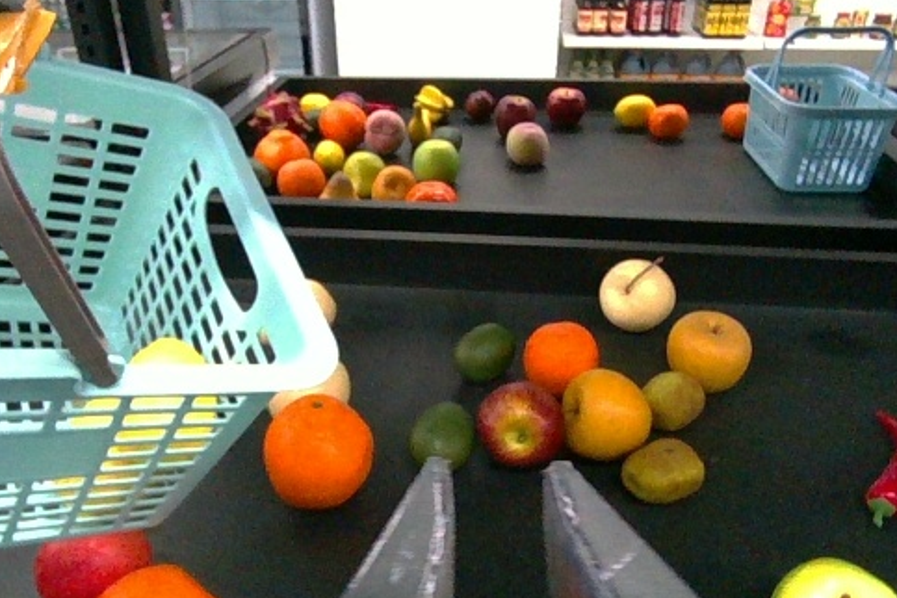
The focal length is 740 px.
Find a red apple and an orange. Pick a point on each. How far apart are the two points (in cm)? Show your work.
Red apple: at (522, 420), depth ≈ 66.2 cm
Orange: at (320, 448), depth ≈ 61.4 cm
Difference across the image ≈ 17.5 cm
Depth difference = 66.2 - 61.4 = 4.8 cm
Distance = sqrt(difference across the image^2 + depth difference^2) = sqrt(17.5^2 + 4.8^2) = 18.1 cm
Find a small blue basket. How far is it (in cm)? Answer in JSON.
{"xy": [819, 127], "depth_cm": 121.7}
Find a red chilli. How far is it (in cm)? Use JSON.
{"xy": [896, 465], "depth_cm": 65.7}
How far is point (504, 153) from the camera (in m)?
1.46
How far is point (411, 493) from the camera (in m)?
0.09
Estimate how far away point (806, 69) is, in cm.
143.8
